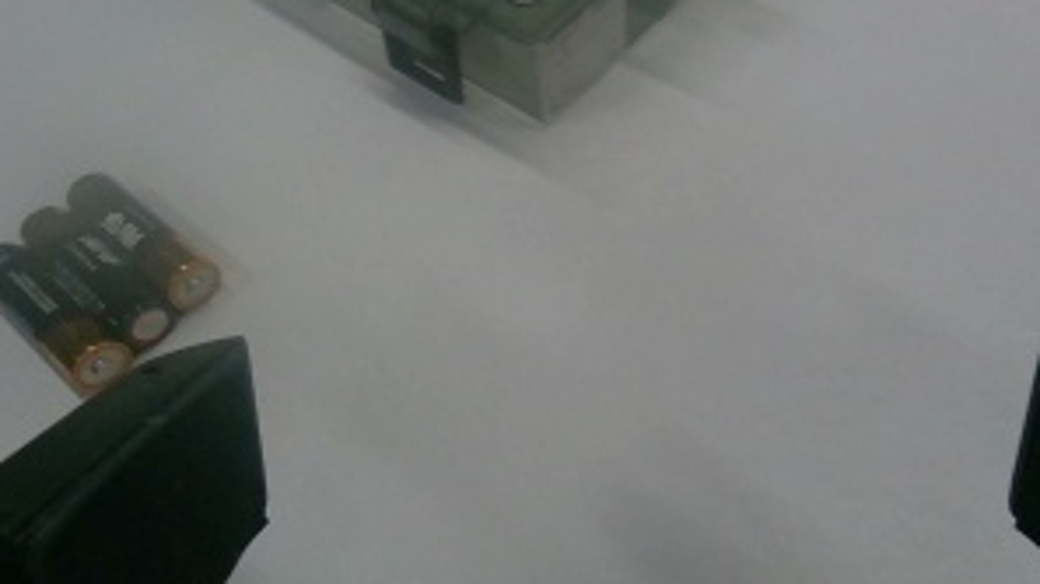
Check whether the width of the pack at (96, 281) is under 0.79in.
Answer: nope
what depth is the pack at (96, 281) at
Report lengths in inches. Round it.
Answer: around 7in
